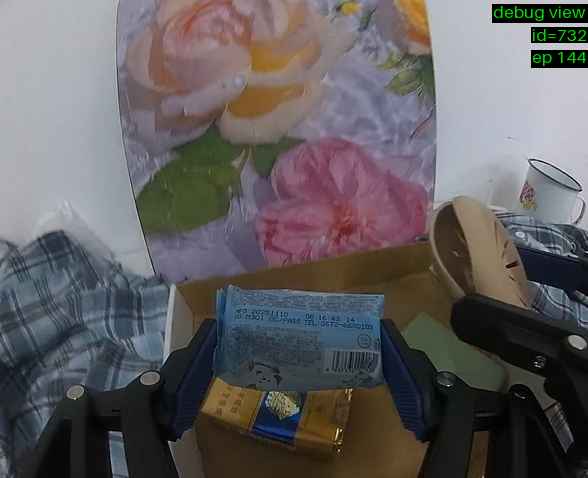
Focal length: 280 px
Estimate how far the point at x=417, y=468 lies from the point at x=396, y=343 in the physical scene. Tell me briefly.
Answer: Straight line: 4.5 in.
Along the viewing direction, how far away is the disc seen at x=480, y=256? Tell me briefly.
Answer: Its depth is about 3.8 in.
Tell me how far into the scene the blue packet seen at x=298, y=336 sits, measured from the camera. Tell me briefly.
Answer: It's about 3.8 in away.
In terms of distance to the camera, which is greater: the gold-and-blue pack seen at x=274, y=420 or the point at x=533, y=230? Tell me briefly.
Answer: The more distant is the point at x=533, y=230.
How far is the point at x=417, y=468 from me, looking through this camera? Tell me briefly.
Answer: 4.5 in from the camera.
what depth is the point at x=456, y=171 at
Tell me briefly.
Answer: Approximately 13.8 in.
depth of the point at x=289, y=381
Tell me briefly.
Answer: It's roughly 3.9 in from the lens.
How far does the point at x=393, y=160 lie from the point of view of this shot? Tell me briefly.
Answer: Somewhere near 9.6 in.
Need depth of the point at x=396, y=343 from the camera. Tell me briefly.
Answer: Roughly 3.5 in from the viewpoint.
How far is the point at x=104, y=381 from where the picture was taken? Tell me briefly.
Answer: I'd estimate 6.0 in.
